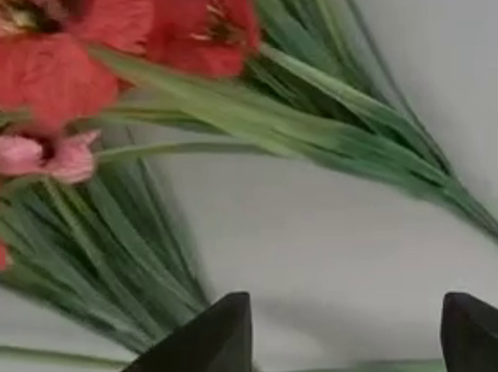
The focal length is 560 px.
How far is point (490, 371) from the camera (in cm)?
8.5
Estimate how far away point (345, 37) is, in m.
0.177
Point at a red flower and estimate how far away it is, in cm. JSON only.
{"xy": [205, 43], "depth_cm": 13.8}
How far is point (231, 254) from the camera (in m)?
0.212
